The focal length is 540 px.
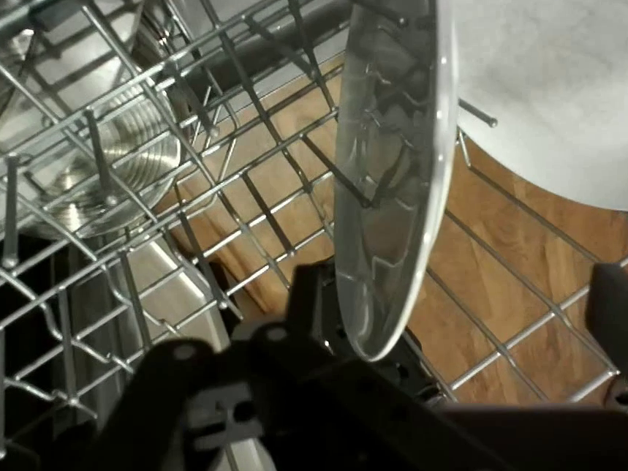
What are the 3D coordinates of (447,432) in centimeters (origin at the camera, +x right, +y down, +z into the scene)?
(2.0, 2.9, 7.7)

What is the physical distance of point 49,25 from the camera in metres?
0.230

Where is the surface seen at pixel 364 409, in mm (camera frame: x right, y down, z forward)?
(8, 28, 86)

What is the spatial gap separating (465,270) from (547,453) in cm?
144.3

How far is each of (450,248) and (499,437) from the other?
1.359m

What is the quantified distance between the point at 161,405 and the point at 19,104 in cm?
24.7

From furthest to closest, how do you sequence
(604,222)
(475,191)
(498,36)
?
(604,222) → (475,191) → (498,36)

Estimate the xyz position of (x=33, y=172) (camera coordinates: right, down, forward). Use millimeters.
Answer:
(-155, -35, 311)

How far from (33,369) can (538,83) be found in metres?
0.334

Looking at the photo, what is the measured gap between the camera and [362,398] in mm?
89

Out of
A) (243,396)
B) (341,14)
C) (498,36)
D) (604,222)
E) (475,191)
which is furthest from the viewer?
(604,222)

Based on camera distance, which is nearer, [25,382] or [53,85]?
[53,85]

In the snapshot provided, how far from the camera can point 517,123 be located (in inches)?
12.11

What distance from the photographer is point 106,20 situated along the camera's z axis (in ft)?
0.935

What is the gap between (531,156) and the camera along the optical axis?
1.039 feet

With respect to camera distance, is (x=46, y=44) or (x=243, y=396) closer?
(x=243, y=396)

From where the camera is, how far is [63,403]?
37.9 centimetres

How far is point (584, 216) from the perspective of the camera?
151.3 centimetres

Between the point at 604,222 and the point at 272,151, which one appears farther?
the point at 604,222

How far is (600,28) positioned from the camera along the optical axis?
222 millimetres

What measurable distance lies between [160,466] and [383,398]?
0.117ft

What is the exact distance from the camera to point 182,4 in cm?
29.2

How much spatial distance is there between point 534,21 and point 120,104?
0.717 ft
